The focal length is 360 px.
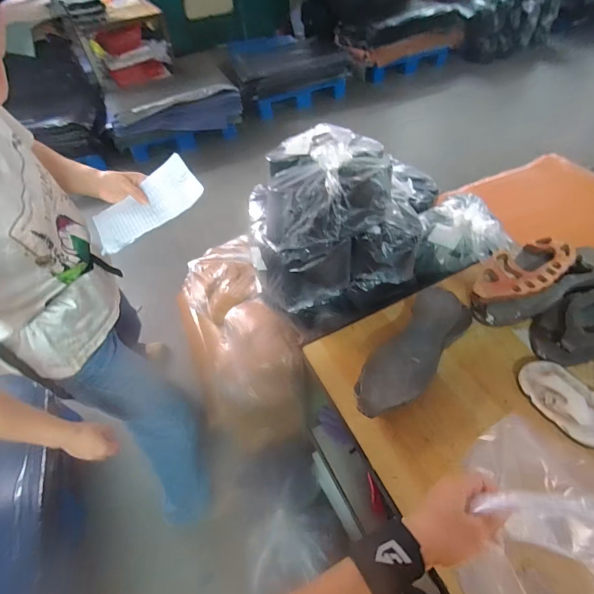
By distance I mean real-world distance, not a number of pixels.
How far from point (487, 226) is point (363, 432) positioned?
1.797 feet

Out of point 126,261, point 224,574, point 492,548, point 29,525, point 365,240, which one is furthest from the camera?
point 126,261

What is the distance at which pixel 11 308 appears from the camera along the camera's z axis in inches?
21.81

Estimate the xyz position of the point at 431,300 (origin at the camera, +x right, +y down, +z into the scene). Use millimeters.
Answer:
(277, 7, 733)

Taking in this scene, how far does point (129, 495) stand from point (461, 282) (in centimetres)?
120.7

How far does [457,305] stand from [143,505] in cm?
115.5

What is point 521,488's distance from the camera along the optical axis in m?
0.42

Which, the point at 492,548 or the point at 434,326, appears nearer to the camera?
the point at 492,548

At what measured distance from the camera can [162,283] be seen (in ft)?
7.81

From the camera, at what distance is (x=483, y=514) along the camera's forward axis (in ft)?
1.08

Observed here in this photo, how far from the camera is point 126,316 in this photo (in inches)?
44.06

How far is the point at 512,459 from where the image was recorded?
1.521ft

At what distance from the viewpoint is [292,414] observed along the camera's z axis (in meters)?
1.19

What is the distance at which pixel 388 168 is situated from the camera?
69.6 cm

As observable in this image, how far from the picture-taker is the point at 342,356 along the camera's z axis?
28.87 inches

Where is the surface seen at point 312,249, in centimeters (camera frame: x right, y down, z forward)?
(2.9, -9.1, 68.5)

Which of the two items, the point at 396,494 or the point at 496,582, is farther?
the point at 396,494

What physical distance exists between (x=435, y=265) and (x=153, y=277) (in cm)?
195.4

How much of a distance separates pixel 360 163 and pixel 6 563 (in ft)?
4.22

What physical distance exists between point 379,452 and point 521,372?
1.024ft

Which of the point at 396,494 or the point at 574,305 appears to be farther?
the point at 574,305

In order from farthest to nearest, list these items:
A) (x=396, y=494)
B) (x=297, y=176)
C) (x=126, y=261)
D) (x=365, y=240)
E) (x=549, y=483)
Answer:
(x=126, y=261), (x=365, y=240), (x=297, y=176), (x=396, y=494), (x=549, y=483)

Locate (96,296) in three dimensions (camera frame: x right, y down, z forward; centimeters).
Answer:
(-42.0, -0.1, 74.5)
